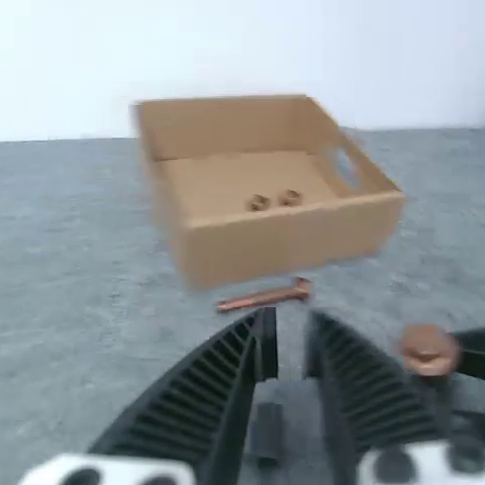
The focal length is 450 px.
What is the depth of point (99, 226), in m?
0.39
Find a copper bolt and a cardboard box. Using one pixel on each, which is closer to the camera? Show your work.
Copper bolt: at (300, 292), depth ≈ 36.0 cm
Cardboard box: at (217, 152), depth ≈ 49.6 cm
Depths: 36.0 < 49.6
Closer: copper bolt
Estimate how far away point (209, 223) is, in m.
0.32
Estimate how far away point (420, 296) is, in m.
0.40
